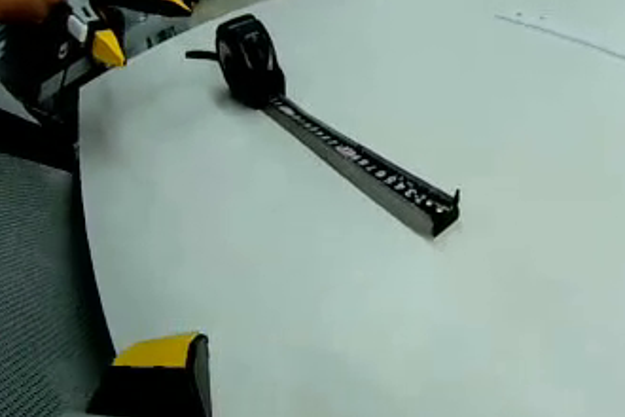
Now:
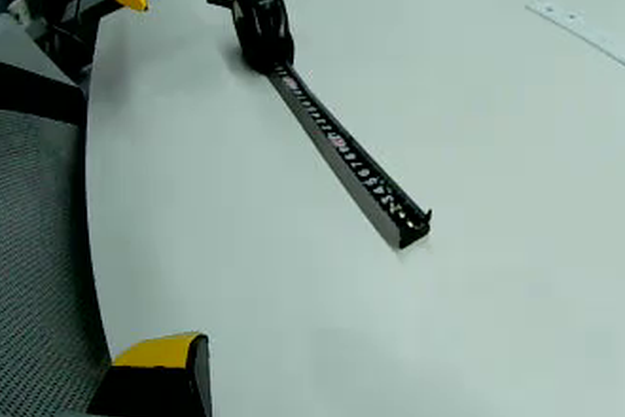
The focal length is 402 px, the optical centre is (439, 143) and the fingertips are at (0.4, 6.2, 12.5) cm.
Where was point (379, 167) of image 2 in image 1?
[395, 166]
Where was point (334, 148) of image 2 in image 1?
[344, 158]
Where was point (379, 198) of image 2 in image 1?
[402, 192]
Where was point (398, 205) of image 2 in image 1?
[423, 195]
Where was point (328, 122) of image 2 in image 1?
[333, 137]
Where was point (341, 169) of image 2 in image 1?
[356, 175]
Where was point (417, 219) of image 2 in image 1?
[446, 203]
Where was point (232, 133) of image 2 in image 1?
[231, 163]
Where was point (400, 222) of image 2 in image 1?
[429, 210]
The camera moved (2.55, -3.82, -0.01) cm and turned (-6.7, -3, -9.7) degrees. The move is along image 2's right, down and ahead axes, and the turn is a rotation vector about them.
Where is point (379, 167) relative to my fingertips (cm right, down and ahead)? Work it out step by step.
In image 1: (395, 166)
Lens distortion: small
With the camera's turn undone = (395, 166) rotated by (6.7, 3, 9.7) degrees = (417, 113)
Parallax in y = 113 - 167 = -54 px
Pixels from centre = 113 - 143 = -30 px
Depth = (focal length · move down - pixels from centre · move ahead) / parallax = (402 · (-3.82) - (-30) · (-0.01)) / (-54) = (-1535.64 - 0.3) / (-54) = -1535.94 / (-54) = 28.4 cm
Right of the camera = (x - centre x) · depth / focal length = (379 - 439) · 28.4 / 402 = -4.2 cm
Down from the camera = (y - centre y) · depth / focal length = (167 - 143) · 28.4 / 402 = 1.7 cm
From the fingertips = (right, down, depth) - fingertips = (-4.2, 1.7, 28.4) - (0.4, 6.2, 12.5) = (-4.6, -4.5, 15.9) cm
Between the fingers? no
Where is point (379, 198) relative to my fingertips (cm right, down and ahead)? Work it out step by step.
In image 1: (402, 192)
Lens distortion: small
With the camera's turn undone = (402, 192) rotated by (6.7, 3, 9.7) degrees = (420, 140)
Parallax in y = 140 - 198 = -58 px
Pixels from centre = 140 - 143 = -3 px
Depth = (focal length · move down - pixels from centre · move ahead) / parallax = (402 · (-3.82) - (-3) · (-0.01)) / (-58) = (-1535.64 - 0.03) / (-58) = -1535.67 / (-58) = 26.5 cm
Right of the camera = (x - centre x) · depth / focal length = (379 - 439) · 26.5 / 402 = -4.0 cm
Down from the camera = (y - centre y) · depth / focal length = (198 - 143) · 26.5 / 402 = 3.6 cm
From the fingertips = (right, down, depth) - fingertips = (-4.0, 3.6, 26.5) - (0.4, 6.2, 12.5) = (-4.4, -2.6, 14.0) cm
Between the fingers? no
